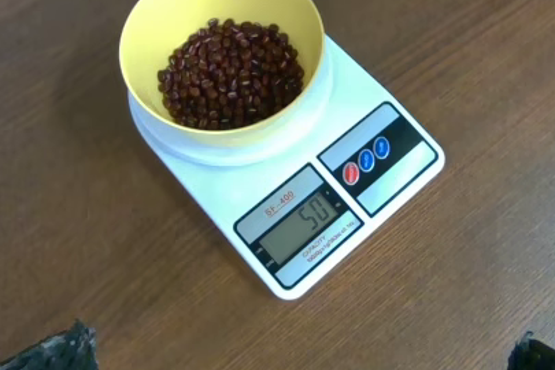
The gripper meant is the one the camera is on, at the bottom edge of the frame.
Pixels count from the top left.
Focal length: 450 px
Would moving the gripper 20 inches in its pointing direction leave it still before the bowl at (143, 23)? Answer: No
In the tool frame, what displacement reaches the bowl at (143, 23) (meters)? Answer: Left: 0.100 meters, up: 0.051 meters and forward: 0.221 meters
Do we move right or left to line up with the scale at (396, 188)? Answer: Right
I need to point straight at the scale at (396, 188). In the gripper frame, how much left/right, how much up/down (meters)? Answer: Right: 0.061 meters and down: 0.052 meters
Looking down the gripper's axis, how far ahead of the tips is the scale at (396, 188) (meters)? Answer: 0.205 meters
